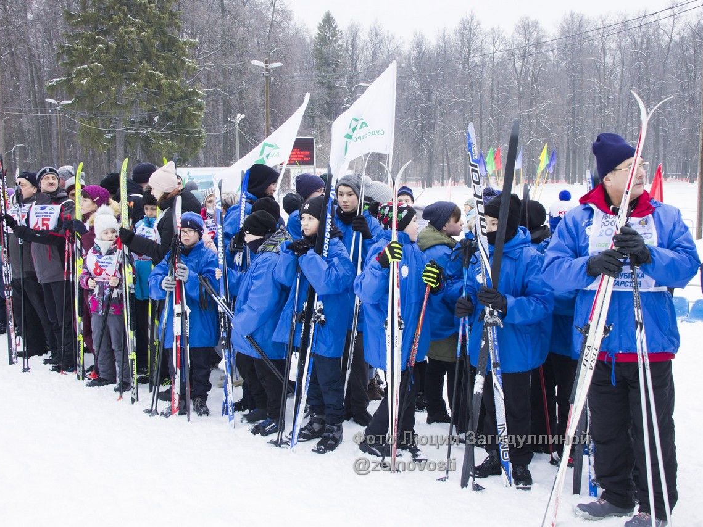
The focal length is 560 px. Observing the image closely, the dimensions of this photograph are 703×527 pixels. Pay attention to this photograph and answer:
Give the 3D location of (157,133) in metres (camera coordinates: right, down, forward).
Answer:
(-9.07, -6.08, 26.37)

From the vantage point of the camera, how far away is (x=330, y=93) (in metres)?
47.3

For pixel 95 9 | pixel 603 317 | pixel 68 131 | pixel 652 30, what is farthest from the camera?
pixel 652 30

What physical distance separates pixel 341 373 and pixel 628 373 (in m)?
2.00

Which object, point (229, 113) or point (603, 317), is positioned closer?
point (603, 317)

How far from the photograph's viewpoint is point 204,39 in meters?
37.8

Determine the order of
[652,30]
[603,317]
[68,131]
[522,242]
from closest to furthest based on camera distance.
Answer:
[603,317] < [522,242] < [68,131] < [652,30]

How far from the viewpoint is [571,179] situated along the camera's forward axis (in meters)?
51.6

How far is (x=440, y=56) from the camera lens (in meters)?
53.6

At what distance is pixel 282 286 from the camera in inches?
165

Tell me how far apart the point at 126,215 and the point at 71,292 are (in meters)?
1.53

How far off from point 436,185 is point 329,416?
4866 cm

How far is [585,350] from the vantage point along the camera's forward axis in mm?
2816

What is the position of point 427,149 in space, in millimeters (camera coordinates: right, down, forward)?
(6874, -10297, 50590)

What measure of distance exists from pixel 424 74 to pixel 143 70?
31.5m

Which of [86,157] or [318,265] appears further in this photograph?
[86,157]

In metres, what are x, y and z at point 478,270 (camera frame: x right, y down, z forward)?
(0.81, 0.05, 3.56)

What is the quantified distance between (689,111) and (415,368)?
50101mm

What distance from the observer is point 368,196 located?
16.3 ft

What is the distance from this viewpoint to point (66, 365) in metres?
5.98

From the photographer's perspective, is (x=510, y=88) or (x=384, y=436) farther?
(x=510, y=88)

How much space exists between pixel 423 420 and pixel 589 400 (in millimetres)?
1821

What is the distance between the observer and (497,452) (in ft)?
11.5
